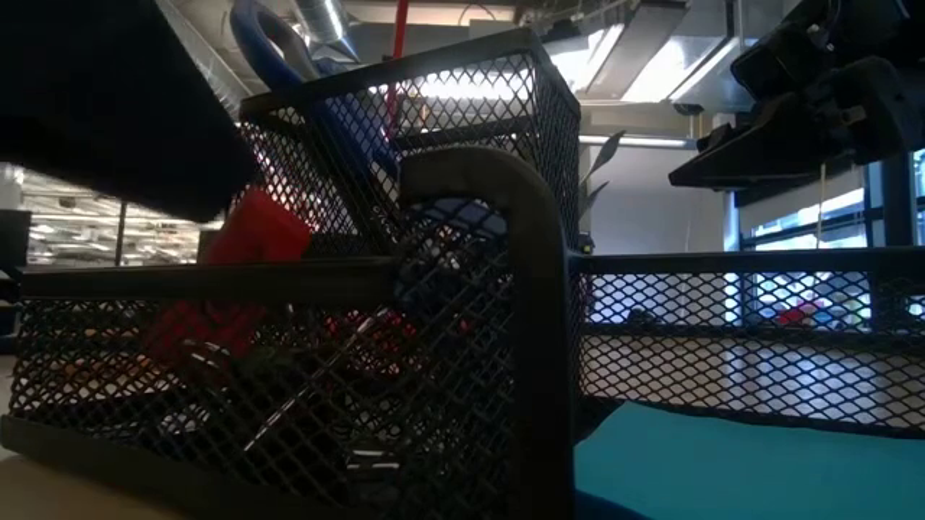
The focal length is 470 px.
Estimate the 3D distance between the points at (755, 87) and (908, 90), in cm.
10.0
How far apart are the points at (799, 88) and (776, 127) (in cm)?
5.2
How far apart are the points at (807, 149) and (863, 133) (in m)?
0.031
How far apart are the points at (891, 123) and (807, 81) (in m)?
0.087
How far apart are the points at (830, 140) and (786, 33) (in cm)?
9.0
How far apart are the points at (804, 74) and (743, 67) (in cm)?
4.8
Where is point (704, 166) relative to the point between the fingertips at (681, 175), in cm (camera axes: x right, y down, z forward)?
0.7, -0.3, -2.2
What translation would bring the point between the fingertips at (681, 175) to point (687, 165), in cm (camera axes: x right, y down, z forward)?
1.3, -1.2, 1.8
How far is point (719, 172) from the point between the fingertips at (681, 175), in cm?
2.9
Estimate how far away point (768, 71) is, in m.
0.373
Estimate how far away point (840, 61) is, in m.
0.392
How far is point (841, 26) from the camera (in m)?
0.337
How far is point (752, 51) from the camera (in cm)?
37.1
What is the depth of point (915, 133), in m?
0.388
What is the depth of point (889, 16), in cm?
36.1
